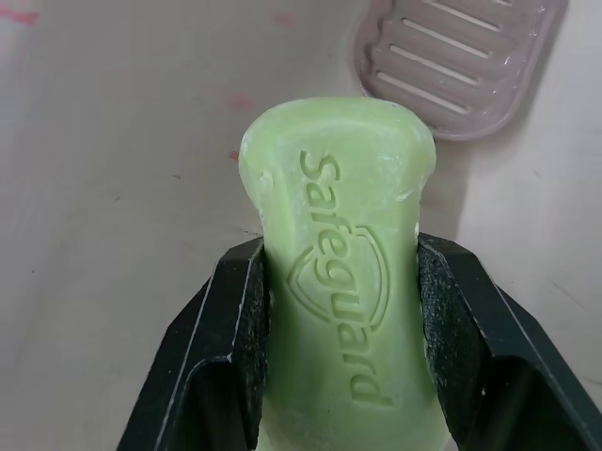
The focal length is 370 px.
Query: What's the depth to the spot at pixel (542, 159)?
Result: ~122 millimeters
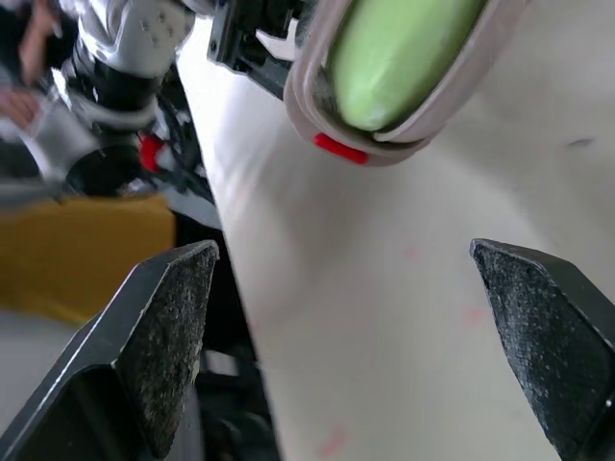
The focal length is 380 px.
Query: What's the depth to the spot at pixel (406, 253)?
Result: ~153 millimeters
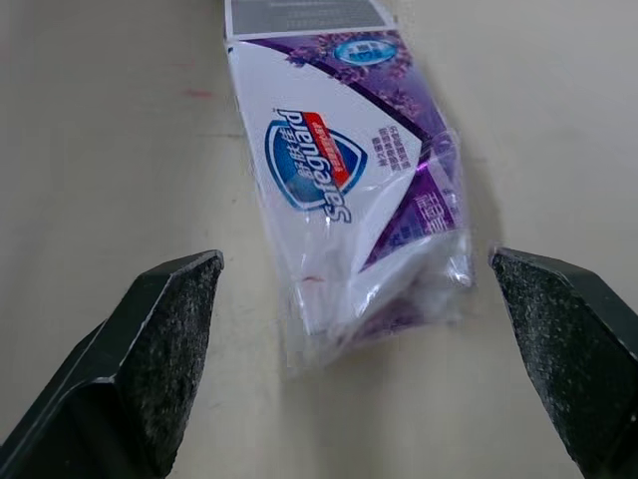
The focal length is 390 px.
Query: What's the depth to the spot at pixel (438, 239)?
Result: ~102 millimeters
